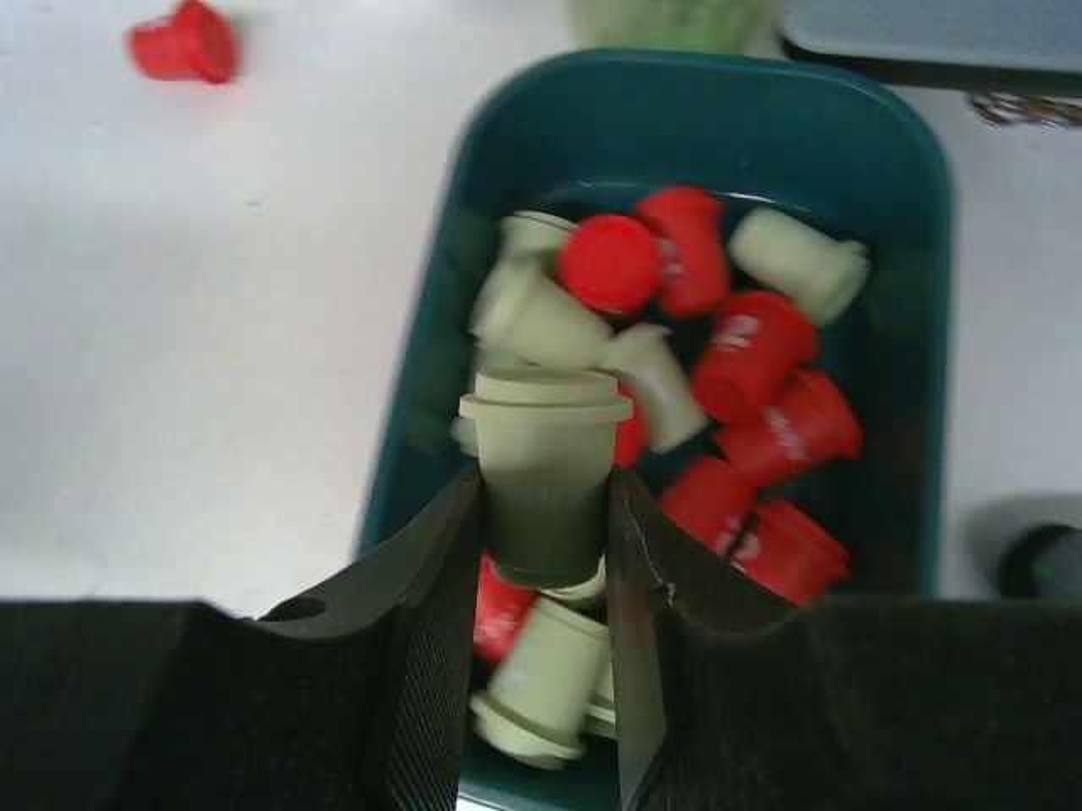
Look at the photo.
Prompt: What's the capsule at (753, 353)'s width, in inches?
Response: about 1.2 inches

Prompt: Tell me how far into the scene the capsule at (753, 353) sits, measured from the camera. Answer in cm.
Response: about 22.6 centimeters

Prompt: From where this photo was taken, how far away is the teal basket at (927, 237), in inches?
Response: about 8.3 inches

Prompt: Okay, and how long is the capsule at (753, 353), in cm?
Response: about 4.8 centimeters

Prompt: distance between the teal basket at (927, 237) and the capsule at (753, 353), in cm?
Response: about 6.4 centimeters

